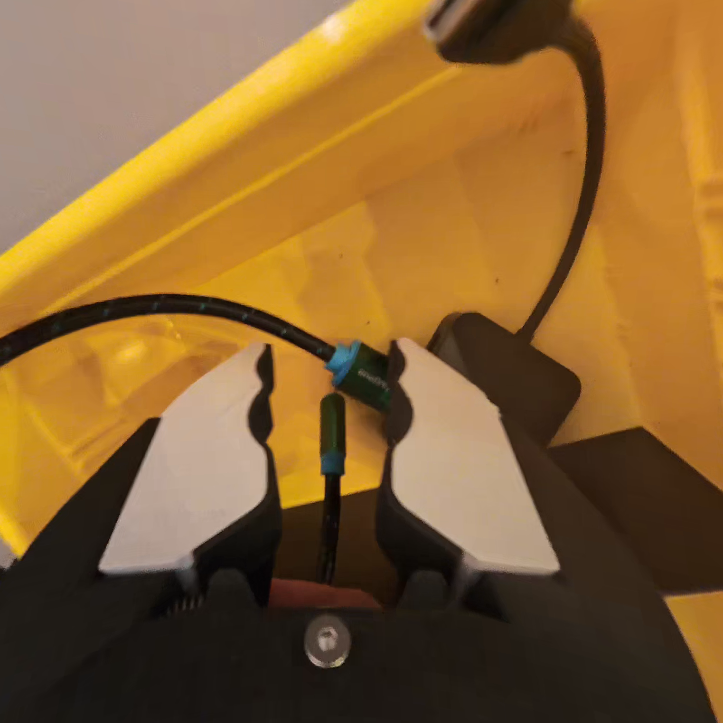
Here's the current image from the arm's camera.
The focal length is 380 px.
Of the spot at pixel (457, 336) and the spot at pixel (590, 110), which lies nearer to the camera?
The spot at pixel (590, 110).
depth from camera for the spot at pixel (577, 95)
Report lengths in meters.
About 0.133 meters.
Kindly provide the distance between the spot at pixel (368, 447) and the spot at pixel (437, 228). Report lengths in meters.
About 0.107 meters.
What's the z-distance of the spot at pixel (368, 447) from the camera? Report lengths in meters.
About 0.195 meters.
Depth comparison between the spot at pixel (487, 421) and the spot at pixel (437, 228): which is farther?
The spot at pixel (437, 228).
